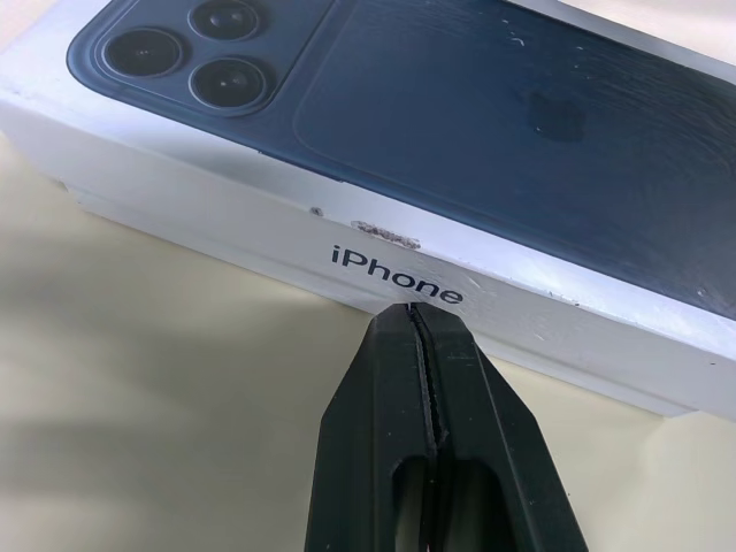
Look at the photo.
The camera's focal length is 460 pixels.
The vector from the point at [668, 432] to the white box located at [289, 225] has a length of 5 in.
Measured in 3D, the distance from the point at [541, 142] to the point at [267, 176] is 2 in.
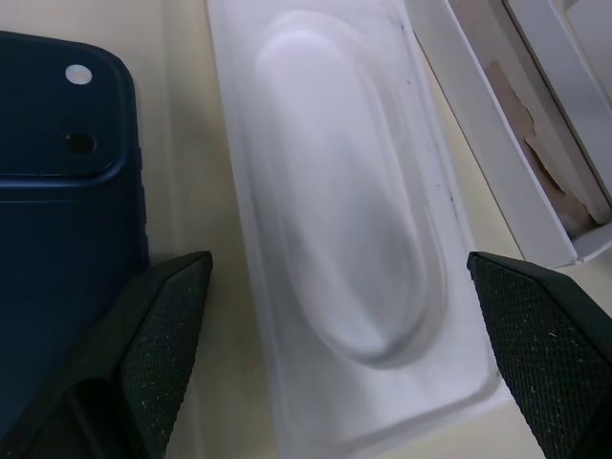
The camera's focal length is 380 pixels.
The vector from the insert tray located at [344, 220] to the point at [286, 374] has a length of 2 in.
Measured in 3D, the distance from the point at [348, 89] to the point at [473, 83] is 3 in.
